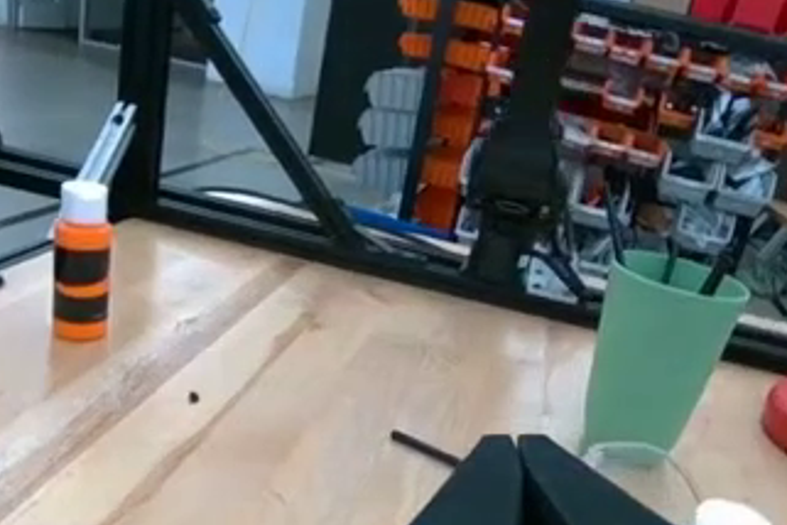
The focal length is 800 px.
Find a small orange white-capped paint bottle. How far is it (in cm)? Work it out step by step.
Location: (79, 305)
Edges: (80, 340), (85, 183)
Apparent size = sqrt((85 - 80)^2 + (340 - 183)^2) = 157 px
True size: about 10.2 cm
Depth = focal length * true size / apparent size = 800 * 10.2 / 157 = 52.0 cm
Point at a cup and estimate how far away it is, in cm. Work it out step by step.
Location: (663, 334)
Edges: (640, 443), (686, 260)
Apparent size = sqrt((686 - 640)^2 + (443 - 260)^2) = 189 px
True size: about 12.3 cm
Depth = focal length * true size / apparent size = 800 * 12.3 / 189 = 52.1 cm
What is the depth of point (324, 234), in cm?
78.8
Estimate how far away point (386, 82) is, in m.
2.68
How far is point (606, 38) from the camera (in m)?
2.14
